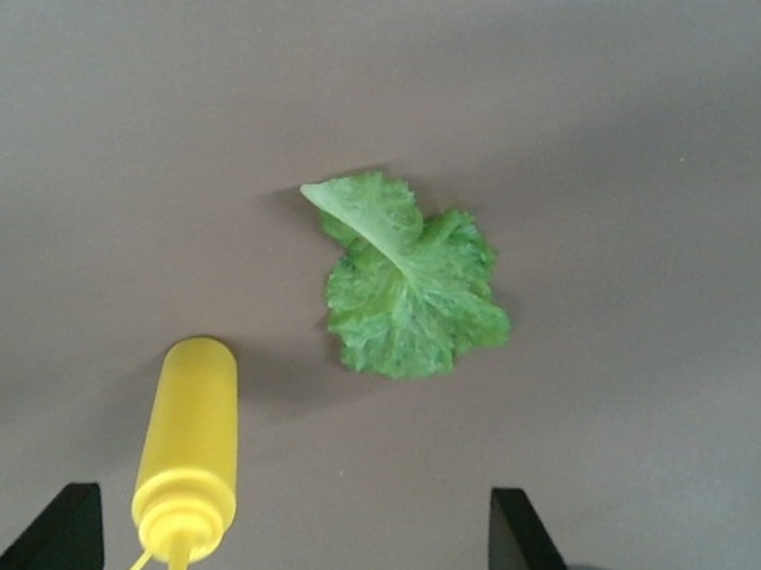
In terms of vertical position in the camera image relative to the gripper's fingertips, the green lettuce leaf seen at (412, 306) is further up.
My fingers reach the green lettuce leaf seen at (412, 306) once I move 6 centimeters right, 0 centimeters up and 26 centimeters forward.
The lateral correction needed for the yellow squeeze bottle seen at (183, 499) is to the left.
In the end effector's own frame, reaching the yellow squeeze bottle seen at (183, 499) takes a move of 6 centimeters left, 6 centimeters down and 13 centimeters forward.
